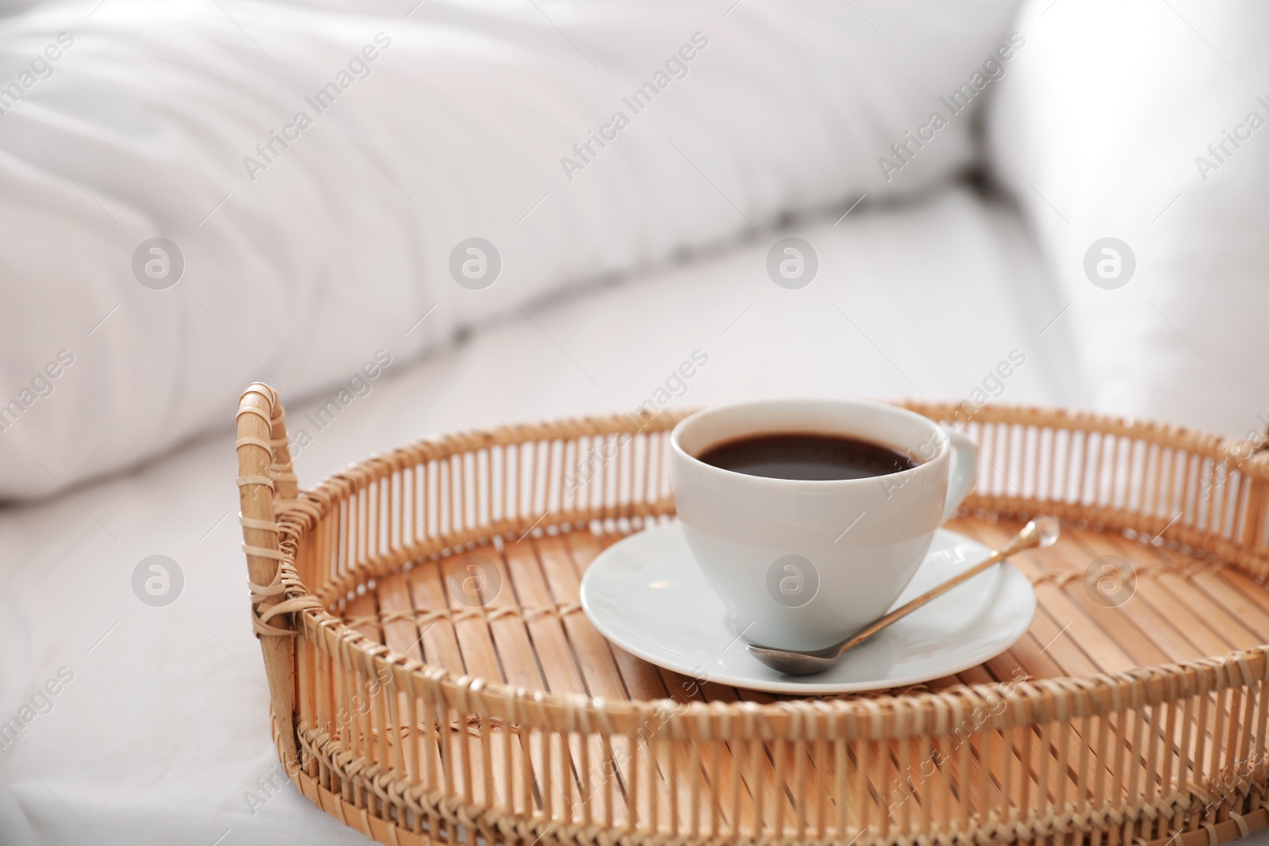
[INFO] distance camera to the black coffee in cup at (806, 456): 53.8 centimeters
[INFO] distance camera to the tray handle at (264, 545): 47.8 centimeters
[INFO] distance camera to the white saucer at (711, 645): 51.9 centimeters
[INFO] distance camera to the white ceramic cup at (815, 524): 48.6 centimeters
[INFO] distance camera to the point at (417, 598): 58.2 centimeters
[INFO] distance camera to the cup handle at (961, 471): 54.5 centimeters
